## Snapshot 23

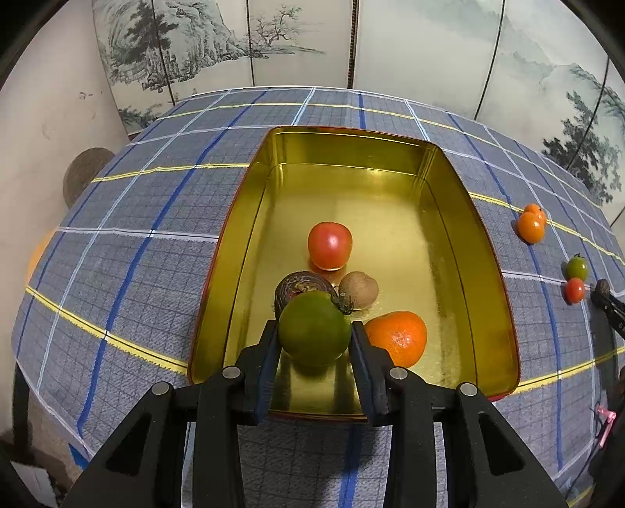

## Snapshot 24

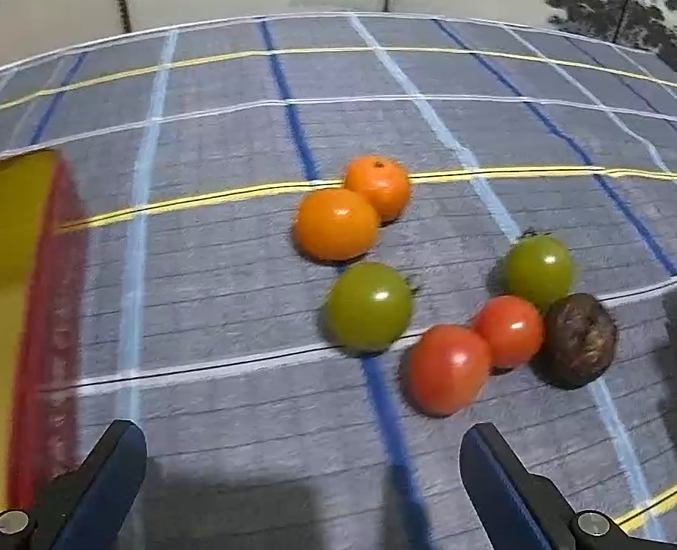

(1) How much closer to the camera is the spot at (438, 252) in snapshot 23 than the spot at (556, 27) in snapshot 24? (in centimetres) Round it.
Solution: 59cm
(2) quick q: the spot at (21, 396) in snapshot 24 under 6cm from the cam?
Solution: No
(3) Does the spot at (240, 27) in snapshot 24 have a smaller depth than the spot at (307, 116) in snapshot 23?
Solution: No
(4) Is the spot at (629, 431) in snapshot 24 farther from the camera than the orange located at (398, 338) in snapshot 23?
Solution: Yes
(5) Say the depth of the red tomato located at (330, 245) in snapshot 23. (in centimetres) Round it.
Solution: Around 16cm
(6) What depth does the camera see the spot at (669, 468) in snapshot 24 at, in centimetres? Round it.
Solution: Around 16cm
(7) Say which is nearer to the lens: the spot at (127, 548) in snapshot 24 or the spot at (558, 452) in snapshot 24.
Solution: The spot at (127, 548) in snapshot 24
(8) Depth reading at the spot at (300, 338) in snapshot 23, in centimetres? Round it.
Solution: Around 10cm
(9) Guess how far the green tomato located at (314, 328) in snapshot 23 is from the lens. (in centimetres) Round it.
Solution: Around 10cm
